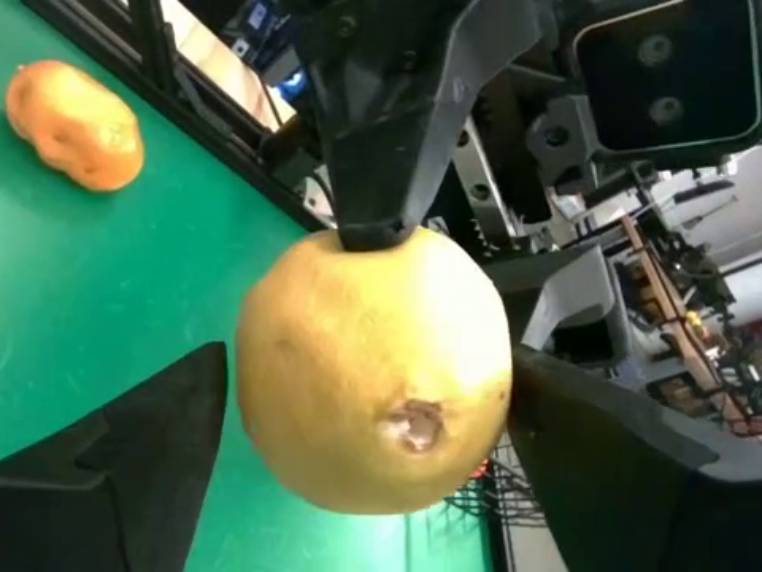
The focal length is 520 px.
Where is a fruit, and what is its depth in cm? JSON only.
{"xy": [377, 350], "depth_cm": 8.1}
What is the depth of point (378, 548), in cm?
42.1
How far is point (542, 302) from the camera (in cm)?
14.3
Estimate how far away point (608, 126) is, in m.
0.159
